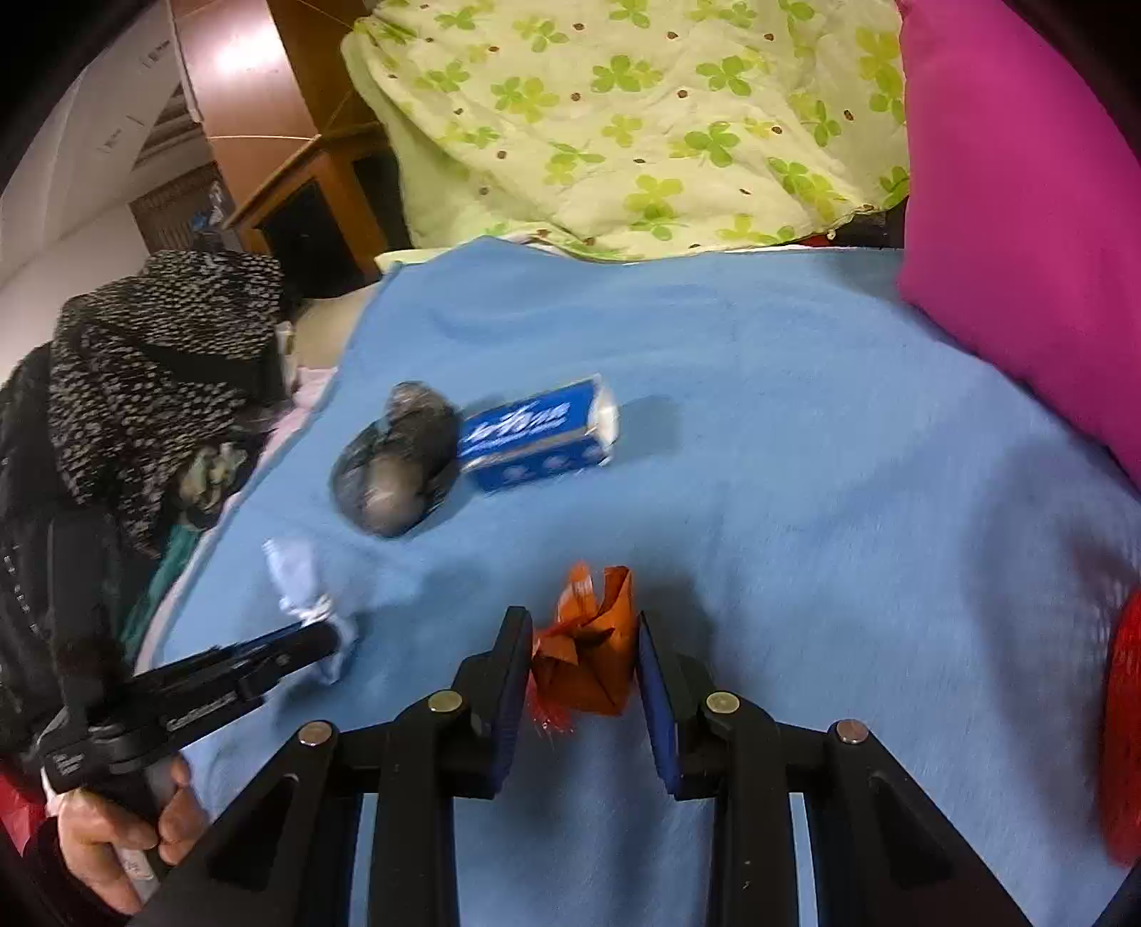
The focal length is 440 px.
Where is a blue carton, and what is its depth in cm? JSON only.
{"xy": [564, 429], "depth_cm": 23.1}
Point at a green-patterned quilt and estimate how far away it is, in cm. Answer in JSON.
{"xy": [624, 130], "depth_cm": 57.5}
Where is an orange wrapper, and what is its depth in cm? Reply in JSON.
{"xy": [584, 658], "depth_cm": 11.2}
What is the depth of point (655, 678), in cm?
9.0
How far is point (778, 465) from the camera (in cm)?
21.2
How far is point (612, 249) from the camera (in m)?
0.60
